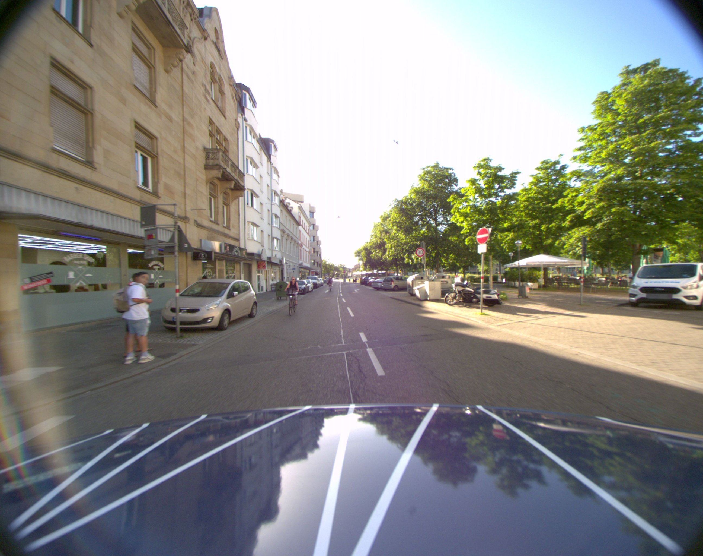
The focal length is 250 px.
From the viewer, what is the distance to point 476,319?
856 cm

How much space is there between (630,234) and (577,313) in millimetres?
11485

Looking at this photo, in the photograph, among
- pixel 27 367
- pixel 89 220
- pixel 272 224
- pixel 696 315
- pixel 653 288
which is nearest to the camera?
pixel 27 367

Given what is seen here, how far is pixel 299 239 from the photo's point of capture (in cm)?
4770

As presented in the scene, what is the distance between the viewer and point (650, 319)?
7.88 meters

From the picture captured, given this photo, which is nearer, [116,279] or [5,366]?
[5,366]

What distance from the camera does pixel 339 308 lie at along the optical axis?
43.8 ft

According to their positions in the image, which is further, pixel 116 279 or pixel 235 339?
pixel 116 279

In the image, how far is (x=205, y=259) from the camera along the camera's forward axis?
42.2 feet

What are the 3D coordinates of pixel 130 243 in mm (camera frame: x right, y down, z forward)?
(-7762, -1278, 8615)

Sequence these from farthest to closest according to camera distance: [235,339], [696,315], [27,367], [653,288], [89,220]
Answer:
[653,288], [696,315], [89,220], [235,339], [27,367]

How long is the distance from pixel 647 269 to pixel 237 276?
23979 mm

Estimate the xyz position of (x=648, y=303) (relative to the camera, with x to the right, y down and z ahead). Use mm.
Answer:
(14189, 1076, 11862)

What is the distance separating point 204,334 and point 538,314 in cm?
1167

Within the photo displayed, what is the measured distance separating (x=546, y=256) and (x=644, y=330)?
15.6 m

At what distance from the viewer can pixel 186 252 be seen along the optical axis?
6547 millimetres

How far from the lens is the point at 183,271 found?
40.8 feet

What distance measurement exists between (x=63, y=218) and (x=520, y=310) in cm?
1561

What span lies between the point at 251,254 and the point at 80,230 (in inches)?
527

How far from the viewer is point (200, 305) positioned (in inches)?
289

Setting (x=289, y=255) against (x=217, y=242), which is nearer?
(x=217, y=242)

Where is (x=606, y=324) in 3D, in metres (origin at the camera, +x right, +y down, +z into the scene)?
(7.55, 1.31, 7.34)

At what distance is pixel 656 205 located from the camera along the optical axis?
15181mm
